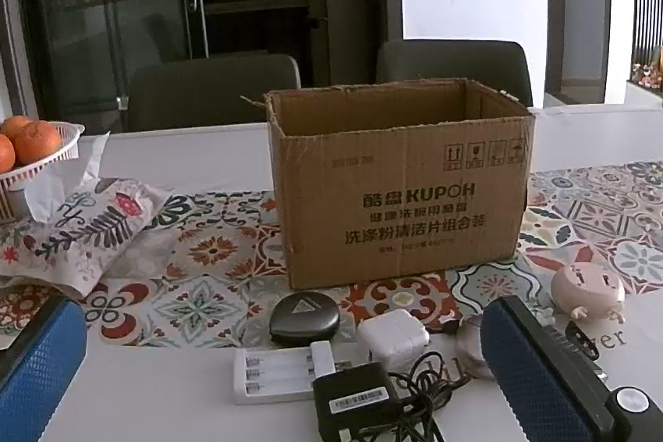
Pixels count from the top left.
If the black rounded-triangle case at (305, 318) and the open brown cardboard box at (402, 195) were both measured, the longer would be the open brown cardboard box.
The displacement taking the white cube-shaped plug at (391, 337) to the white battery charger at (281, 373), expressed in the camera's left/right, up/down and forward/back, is 8.0 centimeters to the left, 3.0 centimeters down and 0.6 centimeters forward.
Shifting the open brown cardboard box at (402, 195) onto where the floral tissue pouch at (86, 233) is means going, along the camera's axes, 30.0 centimeters to the left, 4.3 centimeters down and 5.8 centimeters forward.
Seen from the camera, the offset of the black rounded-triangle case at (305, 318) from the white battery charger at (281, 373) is 1.8 centimeters to the right, 3.5 centimeters up and 2.9 centimeters forward.
